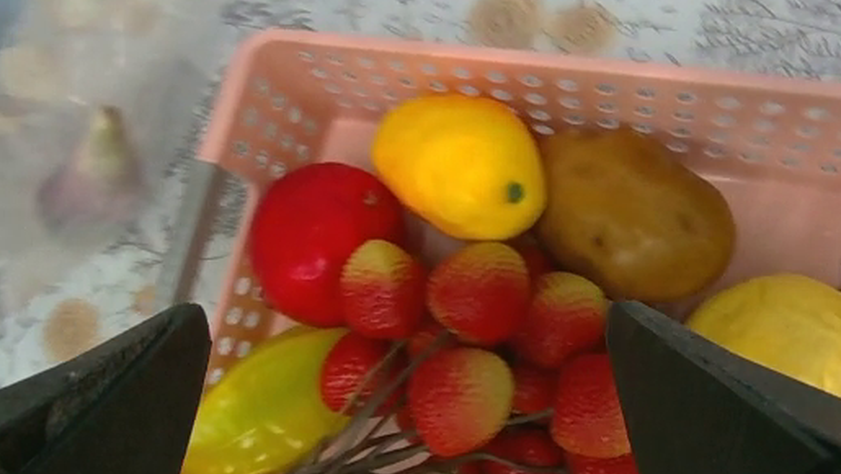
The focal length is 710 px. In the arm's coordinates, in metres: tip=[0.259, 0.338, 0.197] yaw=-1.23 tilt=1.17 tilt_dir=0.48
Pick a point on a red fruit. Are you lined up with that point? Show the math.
Red fruit: pixel (477, 281)
Going straight down, the gripper lands at: (507, 362)
Offset right in the image ~ -0.007 m
Offset up in the image ~ 0.028 m
Image right, in the arm's axes = (cos(yaw), sin(yaw)) = (cos(-1.23), sin(-1.23)) = (0.334, -0.942)
Image up, in the arm's axes = (-sin(yaw), cos(yaw)) = (0.942, 0.334)
Move = offset right * image right + offset up * image up = -0.007 * (0.334, -0.942) + 0.028 * (0.942, 0.334) = (0.024, 0.016) m
Target = tip + move = (0.259, 0.338) + (0.024, 0.016) = (0.283, 0.354) m
Distance to move = sqrt(0.024**2 + 0.016**2) = 0.029 m
Lined up (within 0.02 m)? 0.029 >= 0.02, so no
